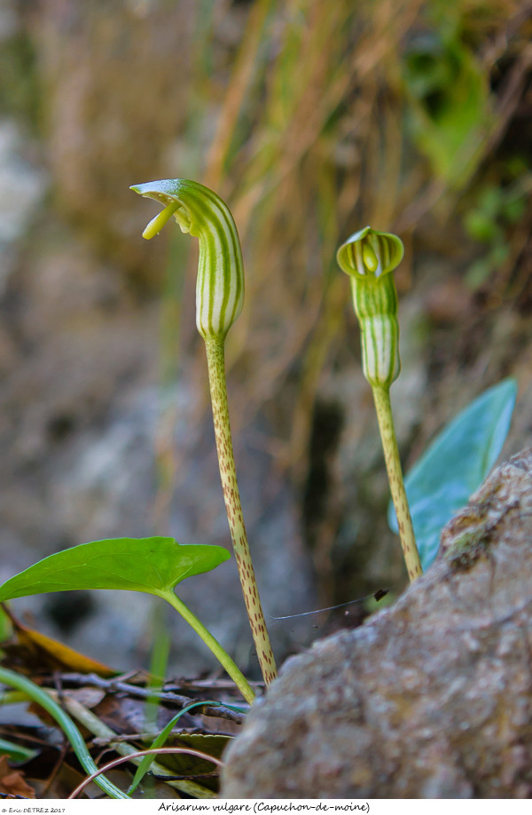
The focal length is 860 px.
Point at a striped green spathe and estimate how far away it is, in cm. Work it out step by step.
Location: (213, 249)
Edges: (177, 178), (232, 322)
Apparent size = √((232 − 177)² + (322 − 178)²) = 154 px
Actual size ≈ 4.0 cm
Depth = focal length × actual size ÷ apparent size = 860 × 4.0 ÷ 154 = 22.3 cm
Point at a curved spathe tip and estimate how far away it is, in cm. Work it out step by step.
Location: (370, 253)
Edges: (336, 258), (403, 248)
Apparent size = √((403 − 336)² + (258 − 248)²) = 68 px
Actual size ≈ 1.9 cm
Depth = focal length × actual size ÷ apparent size = 860 × 1.9 ÷ 68 = 24.0 cm
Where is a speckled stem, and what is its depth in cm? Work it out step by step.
Location: (237, 508)
Edges: (207, 340), (266, 684)
Apparent size = √((266 − 207)² + (684 − 340)²) = 349 px
Actual size ≈ 9.0 cm
Depth = focal length × actual size ÷ apparent size = 860 × 9.0 ÷ 349 = 22.2 cm
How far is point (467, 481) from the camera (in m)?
0.316
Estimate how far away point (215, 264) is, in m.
0.223
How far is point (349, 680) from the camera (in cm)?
18.9
